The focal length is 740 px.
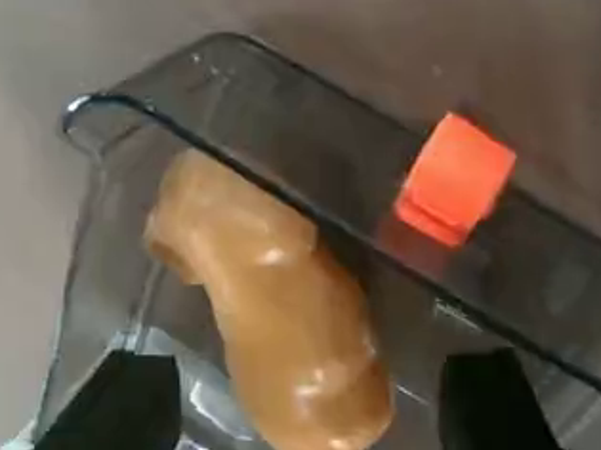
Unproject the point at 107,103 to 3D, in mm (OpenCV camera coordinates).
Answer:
(-49, -32, 193)

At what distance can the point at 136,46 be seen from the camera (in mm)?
179

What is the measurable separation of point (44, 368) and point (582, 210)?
0.20 m

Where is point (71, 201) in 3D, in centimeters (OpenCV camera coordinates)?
(-6.6, -0.7, 22.1)

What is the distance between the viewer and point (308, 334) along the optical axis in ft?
0.51

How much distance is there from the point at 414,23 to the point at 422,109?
0.02 meters

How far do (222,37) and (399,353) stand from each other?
92 mm

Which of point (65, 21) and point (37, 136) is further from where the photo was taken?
point (37, 136)

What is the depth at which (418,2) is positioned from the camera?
14.1 cm

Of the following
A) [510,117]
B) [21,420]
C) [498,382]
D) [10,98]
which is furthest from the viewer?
[21,420]

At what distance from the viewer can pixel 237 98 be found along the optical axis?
14.9cm

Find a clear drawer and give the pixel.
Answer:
[548,267]

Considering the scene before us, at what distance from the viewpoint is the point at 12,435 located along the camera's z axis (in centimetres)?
31.3

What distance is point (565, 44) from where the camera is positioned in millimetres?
133

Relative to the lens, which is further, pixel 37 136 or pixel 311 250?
pixel 37 136

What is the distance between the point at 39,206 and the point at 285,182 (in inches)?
4.84

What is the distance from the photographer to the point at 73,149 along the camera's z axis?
0.21 meters

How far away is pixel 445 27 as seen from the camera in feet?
0.46
